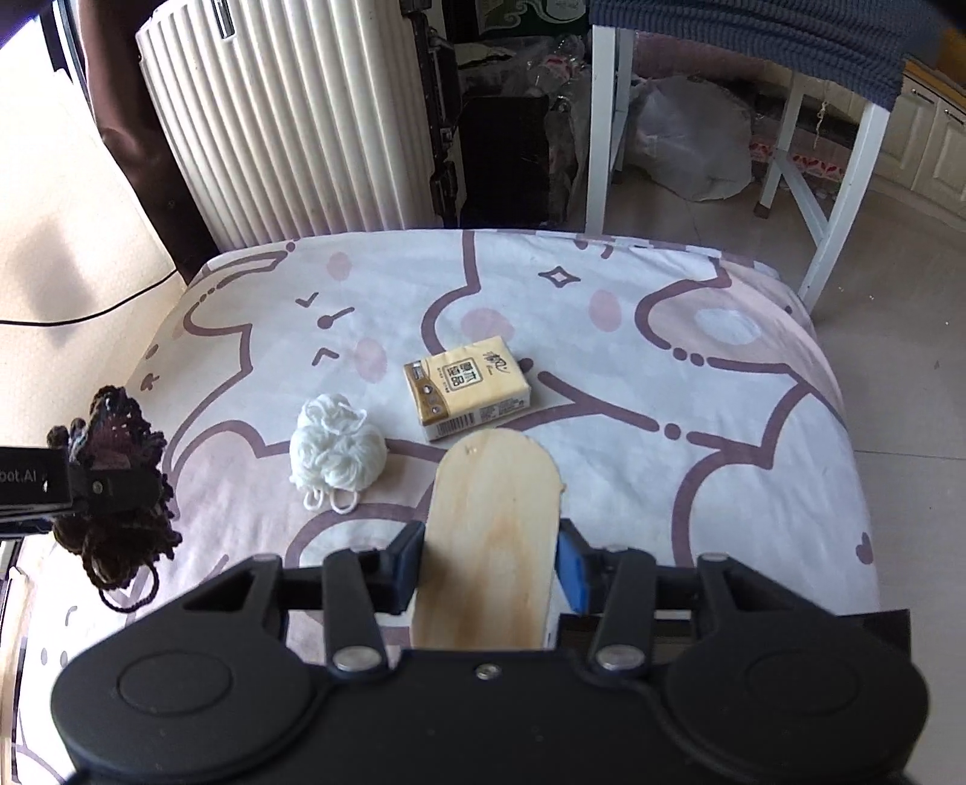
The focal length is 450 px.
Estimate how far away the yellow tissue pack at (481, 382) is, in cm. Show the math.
Real size ≈ 7.5 cm
Edges: (414, 404), (521, 370)
Size in the image = √((521 − 414)² + (404 − 370)²) = 112 px
Depth = focal length × real size / size in the image = 450 × 7.5 / 112 = 30.1 cm
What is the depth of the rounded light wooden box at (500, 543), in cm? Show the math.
Real size ≈ 3.7 cm
Edges: (425, 533), (555, 551)
Size in the image = √((555 − 425)² + (551 − 533)²) = 131 px
Depth = focal length × real size / size in the image = 450 × 3.7 / 131 = 12.7 cm
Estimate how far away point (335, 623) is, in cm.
6.2
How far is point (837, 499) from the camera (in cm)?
25.6
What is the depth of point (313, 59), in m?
0.32
